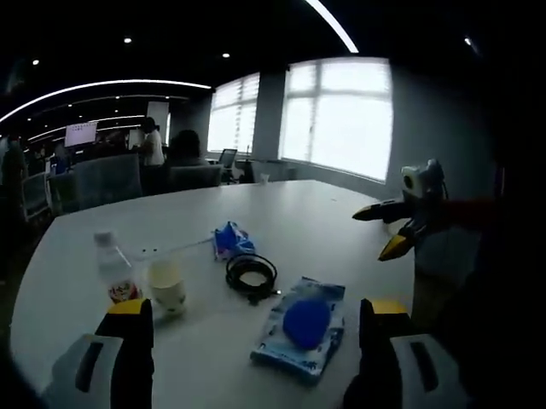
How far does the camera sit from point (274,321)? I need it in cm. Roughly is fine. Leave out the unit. 27
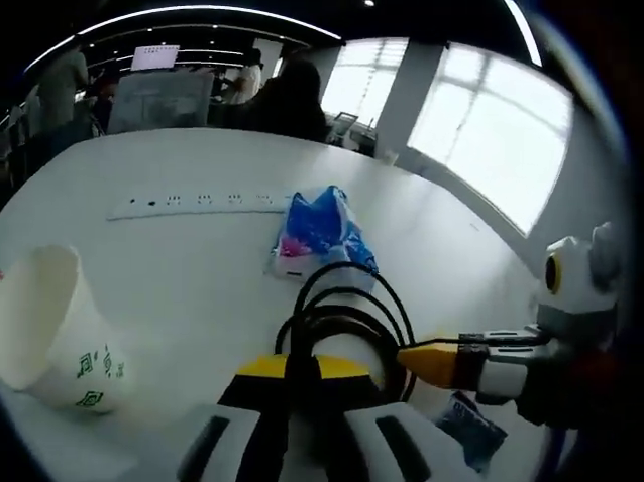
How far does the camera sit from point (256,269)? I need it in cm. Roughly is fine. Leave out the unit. 19
